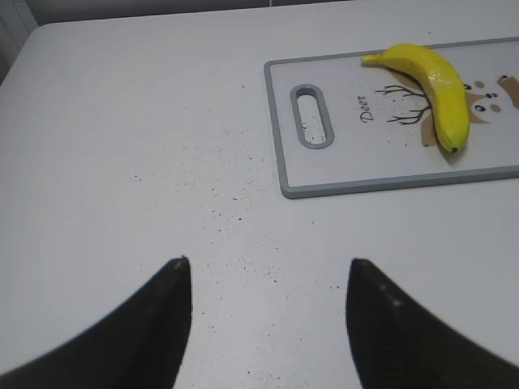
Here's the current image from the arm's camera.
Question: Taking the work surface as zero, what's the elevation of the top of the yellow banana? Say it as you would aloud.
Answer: Four centimetres.

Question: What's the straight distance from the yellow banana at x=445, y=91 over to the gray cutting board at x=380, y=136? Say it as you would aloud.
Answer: Eight centimetres.

